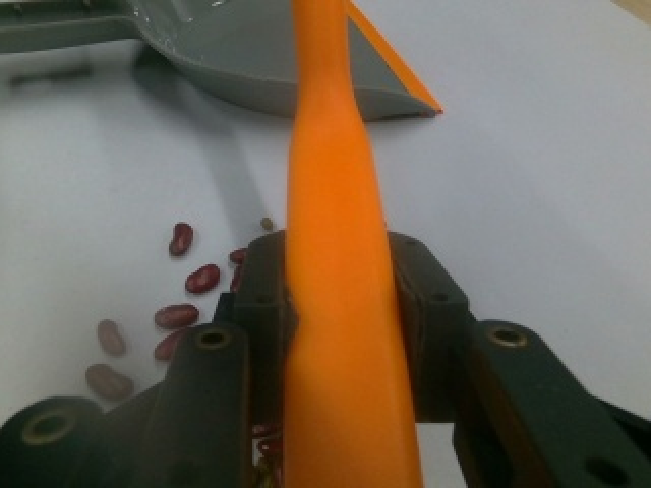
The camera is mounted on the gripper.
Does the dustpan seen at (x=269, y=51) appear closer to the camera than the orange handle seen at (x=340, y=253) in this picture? No
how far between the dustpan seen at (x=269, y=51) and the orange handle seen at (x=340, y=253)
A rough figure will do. roughly 22 cm
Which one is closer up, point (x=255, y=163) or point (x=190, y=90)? It's point (x=255, y=163).
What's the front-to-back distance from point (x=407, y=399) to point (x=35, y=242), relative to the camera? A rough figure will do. 10 cm.
